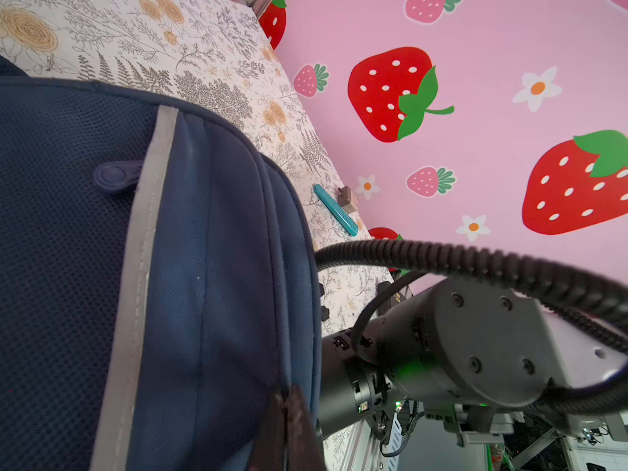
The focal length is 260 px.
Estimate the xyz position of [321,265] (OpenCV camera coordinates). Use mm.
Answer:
(3, 13, 124)

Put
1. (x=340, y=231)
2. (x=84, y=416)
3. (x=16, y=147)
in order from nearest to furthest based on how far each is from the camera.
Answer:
(x=84, y=416) < (x=16, y=147) < (x=340, y=231)

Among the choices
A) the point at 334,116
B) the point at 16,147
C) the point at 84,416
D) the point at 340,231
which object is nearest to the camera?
the point at 84,416

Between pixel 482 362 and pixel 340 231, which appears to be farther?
pixel 340 231

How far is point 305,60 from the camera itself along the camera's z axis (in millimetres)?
662

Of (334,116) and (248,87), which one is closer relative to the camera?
(248,87)

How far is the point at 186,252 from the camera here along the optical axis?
0.103 m

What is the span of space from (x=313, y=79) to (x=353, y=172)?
0.781 ft

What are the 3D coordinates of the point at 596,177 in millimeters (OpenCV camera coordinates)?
(503, -95, 537)

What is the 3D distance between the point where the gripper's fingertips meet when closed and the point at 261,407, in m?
0.010

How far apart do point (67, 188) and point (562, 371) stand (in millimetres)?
234

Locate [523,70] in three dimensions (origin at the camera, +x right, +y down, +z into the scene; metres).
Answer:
(0.364, -0.270, 0.520)

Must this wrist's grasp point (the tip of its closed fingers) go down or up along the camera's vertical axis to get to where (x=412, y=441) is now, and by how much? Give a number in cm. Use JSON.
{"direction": "down", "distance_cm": 32.1}

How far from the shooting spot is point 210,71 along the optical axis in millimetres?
419

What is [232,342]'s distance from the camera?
0.324 ft

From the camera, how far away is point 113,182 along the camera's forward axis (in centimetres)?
10.5

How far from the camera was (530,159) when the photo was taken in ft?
1.850

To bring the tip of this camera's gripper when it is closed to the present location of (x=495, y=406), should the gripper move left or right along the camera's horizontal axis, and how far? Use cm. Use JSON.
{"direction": "right", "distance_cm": 8.9}

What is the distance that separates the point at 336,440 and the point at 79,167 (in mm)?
423

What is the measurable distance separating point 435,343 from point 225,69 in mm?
499

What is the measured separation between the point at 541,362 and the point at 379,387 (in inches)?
3.36

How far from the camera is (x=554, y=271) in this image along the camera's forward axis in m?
0.082

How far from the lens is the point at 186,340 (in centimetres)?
9.3

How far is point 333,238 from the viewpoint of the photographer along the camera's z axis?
1.788ft

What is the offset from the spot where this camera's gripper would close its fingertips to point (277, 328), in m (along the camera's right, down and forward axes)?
(-0.004, -0.022, 0.007)

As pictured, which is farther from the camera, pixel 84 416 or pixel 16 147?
pixel 16 147

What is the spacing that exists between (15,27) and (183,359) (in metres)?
0.348
